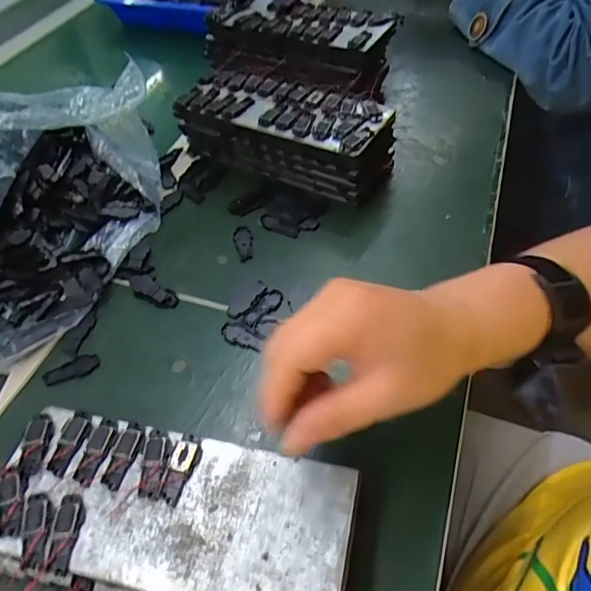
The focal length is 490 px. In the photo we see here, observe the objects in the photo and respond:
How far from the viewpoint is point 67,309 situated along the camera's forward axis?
378 millimetres

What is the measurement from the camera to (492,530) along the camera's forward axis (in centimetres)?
43.6

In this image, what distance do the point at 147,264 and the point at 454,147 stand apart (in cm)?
32.1

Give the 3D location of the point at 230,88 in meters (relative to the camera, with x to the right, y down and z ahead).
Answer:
(-0.064, -0.206, 0.481)

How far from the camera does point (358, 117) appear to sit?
43.2cm

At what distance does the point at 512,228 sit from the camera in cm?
78.7

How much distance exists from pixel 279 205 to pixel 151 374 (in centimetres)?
19.9

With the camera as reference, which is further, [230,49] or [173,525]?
[230,49]

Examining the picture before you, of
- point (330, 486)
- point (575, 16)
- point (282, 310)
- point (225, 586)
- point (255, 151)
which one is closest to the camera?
point (225, 586)

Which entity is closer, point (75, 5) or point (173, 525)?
point (173, 525)

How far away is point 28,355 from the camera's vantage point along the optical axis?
36.0 cm

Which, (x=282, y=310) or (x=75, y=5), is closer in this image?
(x=282, y=310)

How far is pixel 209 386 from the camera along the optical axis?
33.8 centimetres

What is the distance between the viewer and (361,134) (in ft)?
1.358

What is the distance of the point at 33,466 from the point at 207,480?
10.0 cm

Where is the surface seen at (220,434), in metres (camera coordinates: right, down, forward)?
(-0.049, 0.090, 0.314)

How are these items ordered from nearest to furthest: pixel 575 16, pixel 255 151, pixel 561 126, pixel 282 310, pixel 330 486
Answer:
pixel 330 486 < pixel 282 310 < pixel 255 151 < pixel 575 16 < pixel 561 126

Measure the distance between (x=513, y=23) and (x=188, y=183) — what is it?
43.0 centimetres

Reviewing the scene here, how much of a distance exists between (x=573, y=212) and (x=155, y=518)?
0.762m

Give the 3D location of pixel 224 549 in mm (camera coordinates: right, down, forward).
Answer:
(-36, 128, 244)

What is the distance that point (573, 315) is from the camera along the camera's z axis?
0.898 feet

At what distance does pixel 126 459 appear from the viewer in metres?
0.275

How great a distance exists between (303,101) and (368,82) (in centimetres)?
12.1
